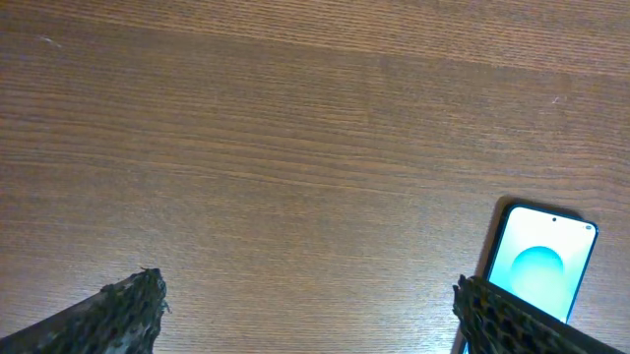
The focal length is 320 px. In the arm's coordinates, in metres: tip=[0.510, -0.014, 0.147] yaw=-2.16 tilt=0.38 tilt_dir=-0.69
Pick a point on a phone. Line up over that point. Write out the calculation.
Phone: pixel (543, 245)
Where the gripper would land: (305, 205)
Offset right in the picture ≈ 0.192 m
Offset up in the picture ≈ -0.030 m
Picture right, in the arm's axes = (cos(yaw), sin(yaw)) = (cos(-2.16), sin(-2.16)) = (-0.556, -0.831)
Picture up, in the arm's axes = (-sin(yaw), cos(yaw)) = (0.831, -0.556)
Move = offset right · picture right + offset up · picture up = 0.192 · (-0.556, -0.831) + (-0.030) · (0.831, -0.556) = (-0.132, -0.143) m
Goal = tip + move = (0.510, -0.014) + (-0.132, -0.143) = (0.378, -0.157) m
Length of the move = √((-0.132)² + (-0.143)²) = 0.195 m
Lined up before the move (within 0.02 m)? 0.195 ≥ 0.02, so no
